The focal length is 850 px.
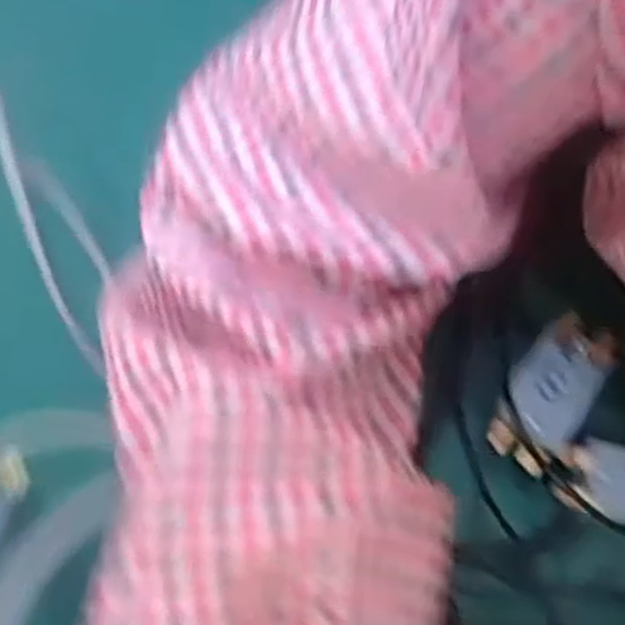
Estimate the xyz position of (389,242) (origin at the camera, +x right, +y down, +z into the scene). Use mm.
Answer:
(26, -24, 292)

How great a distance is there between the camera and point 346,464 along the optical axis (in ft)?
0.89

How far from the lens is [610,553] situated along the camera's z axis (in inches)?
13.88

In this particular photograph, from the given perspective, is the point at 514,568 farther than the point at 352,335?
Yes

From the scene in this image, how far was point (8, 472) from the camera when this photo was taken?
35.4cm

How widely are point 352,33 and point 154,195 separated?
3.87 inches

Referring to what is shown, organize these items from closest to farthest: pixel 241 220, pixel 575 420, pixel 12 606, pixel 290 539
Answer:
pixel 12 606
pixel 290 539
pixel 241 220
pixel 575 420

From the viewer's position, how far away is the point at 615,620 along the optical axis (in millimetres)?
346

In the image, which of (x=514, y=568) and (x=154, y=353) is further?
(x=514, y=568)

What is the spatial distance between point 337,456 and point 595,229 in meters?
0.13

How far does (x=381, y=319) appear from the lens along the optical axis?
0.30 meters

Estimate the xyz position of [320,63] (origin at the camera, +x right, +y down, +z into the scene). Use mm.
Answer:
(3, -81, 278)

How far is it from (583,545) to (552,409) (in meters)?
0.06

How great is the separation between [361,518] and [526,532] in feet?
0.43

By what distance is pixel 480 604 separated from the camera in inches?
13.76

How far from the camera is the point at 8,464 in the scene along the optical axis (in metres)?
0.36

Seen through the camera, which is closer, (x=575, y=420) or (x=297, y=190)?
(x=297, y=190)

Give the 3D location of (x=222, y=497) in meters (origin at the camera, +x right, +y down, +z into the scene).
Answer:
(-0.027, 0.055, 0.253)

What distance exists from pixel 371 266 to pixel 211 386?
2.73 inches

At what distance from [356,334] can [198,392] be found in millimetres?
63

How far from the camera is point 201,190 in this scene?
0.30 meters

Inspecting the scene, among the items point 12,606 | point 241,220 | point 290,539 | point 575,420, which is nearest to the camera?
point 12,606

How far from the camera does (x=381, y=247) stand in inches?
11.47
